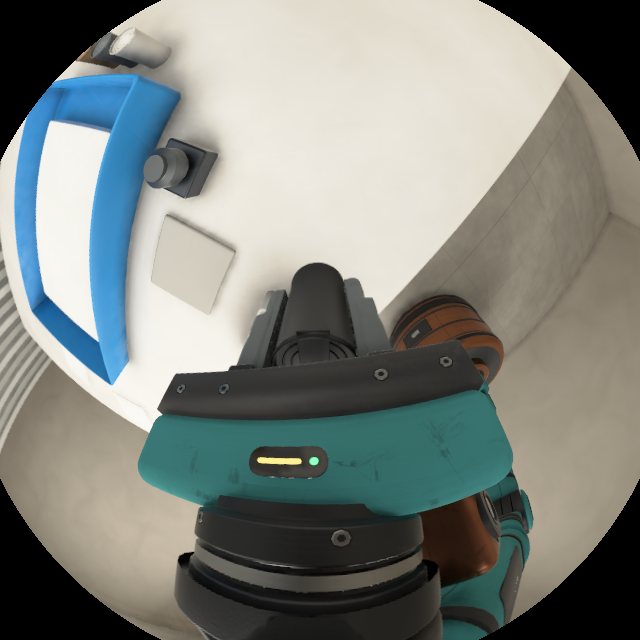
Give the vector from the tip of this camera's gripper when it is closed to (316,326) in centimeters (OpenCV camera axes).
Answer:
(0.1, 2.0, -5.8)

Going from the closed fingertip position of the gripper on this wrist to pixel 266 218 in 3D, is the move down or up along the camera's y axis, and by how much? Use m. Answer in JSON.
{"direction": "up", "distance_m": 0.104}

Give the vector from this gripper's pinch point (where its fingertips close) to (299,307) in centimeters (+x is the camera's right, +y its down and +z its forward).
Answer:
(-0.8, 1.1, -4.3)

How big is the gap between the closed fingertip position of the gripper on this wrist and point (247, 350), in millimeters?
70

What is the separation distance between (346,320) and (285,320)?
31 millimetres

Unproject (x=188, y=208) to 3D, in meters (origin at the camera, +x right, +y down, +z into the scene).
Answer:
(-0.169, -0.144, 0.215)

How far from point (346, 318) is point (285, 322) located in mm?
32

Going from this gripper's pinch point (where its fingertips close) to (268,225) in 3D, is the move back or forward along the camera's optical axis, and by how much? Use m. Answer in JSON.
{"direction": "forward", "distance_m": 0.085}

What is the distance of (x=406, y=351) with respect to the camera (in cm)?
6.4

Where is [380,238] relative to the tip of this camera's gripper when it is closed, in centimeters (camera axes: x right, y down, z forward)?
(7.7, -8.4, 9.4)

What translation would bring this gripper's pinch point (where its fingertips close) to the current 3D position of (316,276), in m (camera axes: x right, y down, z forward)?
(0.000, -0.011, -0.016)

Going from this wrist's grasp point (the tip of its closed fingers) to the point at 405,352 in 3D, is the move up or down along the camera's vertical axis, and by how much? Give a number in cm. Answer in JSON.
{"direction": "down", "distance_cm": 2.7}

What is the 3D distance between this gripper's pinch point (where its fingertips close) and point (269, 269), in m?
0.144

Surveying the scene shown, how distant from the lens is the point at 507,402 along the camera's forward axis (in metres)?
1.229

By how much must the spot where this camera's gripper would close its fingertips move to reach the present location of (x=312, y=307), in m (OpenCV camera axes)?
(-0.001, 0.011, -0.046)

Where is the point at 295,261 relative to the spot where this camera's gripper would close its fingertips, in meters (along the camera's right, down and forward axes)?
(-0.029, -0.057, 0.113)

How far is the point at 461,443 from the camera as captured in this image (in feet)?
0.117

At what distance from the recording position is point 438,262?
0.987 metres

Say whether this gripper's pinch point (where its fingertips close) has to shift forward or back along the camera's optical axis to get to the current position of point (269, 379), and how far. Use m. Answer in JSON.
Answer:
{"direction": "back", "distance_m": 0.087}

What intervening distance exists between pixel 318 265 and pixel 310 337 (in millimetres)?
80
